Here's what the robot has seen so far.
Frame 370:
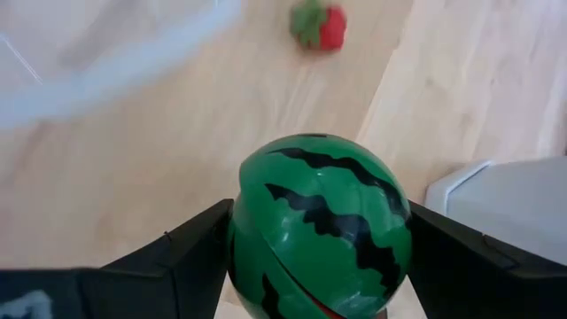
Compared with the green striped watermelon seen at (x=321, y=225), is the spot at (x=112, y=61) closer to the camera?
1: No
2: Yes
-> 1
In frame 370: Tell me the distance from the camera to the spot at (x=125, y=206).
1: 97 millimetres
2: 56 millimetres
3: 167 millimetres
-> 3
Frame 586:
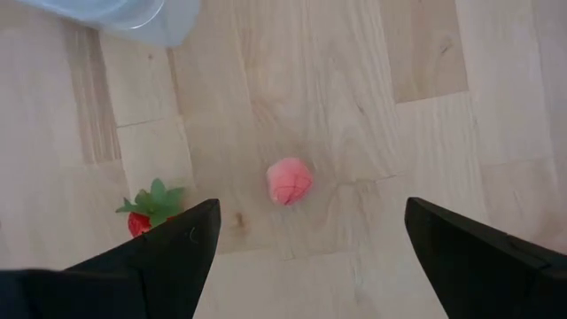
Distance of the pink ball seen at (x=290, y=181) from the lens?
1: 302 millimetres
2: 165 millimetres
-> 2
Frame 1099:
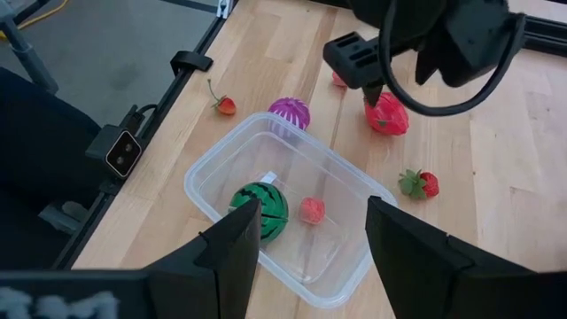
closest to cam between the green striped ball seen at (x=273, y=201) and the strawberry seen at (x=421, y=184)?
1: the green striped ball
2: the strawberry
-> 1
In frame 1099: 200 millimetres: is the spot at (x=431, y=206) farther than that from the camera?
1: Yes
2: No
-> 1
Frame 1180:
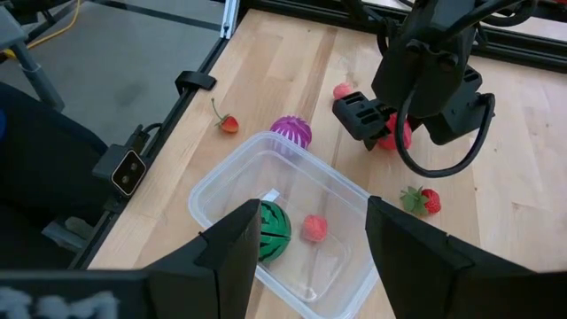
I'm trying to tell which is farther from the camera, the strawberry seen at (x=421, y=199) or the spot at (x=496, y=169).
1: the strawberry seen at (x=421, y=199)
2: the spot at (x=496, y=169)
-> 2
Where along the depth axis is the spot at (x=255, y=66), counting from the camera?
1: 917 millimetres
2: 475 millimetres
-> 2
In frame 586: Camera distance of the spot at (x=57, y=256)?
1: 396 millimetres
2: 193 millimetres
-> 2
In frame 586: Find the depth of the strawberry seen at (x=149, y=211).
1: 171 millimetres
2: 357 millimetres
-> 1
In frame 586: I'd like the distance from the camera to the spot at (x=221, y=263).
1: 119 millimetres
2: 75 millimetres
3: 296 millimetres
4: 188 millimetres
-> 4
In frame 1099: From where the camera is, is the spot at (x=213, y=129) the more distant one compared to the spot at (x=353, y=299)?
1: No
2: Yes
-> 2
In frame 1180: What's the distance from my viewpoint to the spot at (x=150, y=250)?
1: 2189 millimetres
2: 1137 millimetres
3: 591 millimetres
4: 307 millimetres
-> 4
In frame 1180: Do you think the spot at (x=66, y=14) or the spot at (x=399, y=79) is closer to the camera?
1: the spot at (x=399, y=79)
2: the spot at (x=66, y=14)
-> 1
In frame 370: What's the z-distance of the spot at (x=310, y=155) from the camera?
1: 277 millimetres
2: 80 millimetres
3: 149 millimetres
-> 2
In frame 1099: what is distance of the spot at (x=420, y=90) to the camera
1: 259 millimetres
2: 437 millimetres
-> 2
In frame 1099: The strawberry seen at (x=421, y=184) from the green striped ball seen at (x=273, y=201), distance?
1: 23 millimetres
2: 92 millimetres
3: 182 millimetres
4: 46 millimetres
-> 3
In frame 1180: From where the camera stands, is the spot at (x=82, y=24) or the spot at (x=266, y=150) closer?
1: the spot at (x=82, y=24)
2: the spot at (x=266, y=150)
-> 2
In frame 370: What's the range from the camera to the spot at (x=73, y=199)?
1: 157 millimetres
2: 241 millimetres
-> 1
